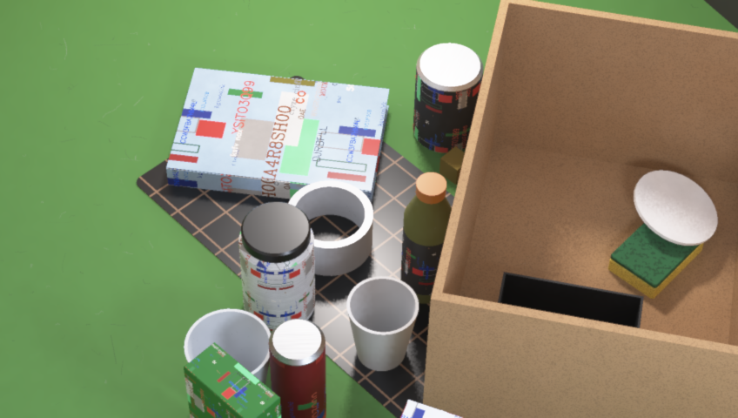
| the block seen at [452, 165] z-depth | 1.77 meters |
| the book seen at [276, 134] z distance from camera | 1.78 meters |
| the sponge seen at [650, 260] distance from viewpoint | 1.68 meters |
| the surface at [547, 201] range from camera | 1.76 meters |
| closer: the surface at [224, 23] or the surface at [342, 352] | the surface at [342, 352] |
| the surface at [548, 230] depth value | 1.73 meters |
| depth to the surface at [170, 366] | 1.62 meters |
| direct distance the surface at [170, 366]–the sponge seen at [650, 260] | 0.51 meters |
